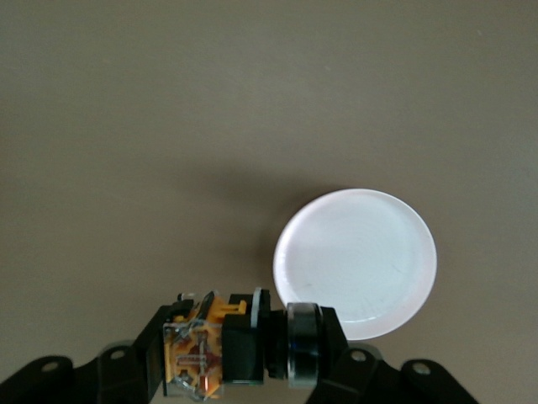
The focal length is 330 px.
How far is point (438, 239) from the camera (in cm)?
37.8
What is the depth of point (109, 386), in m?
0.094
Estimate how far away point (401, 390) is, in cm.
10.1
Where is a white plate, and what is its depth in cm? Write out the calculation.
Location: (356, 254)
Endpoints: (289, 221), (426, 299)
Size in the image = √((426 - 289)² + (299 - 221)²) = 158 px
Physical size ≈ 18.5 cm
Distance from the camera = focal length · physical size / size in the image = 330 · 18.5 / 158 = 38.6 cm
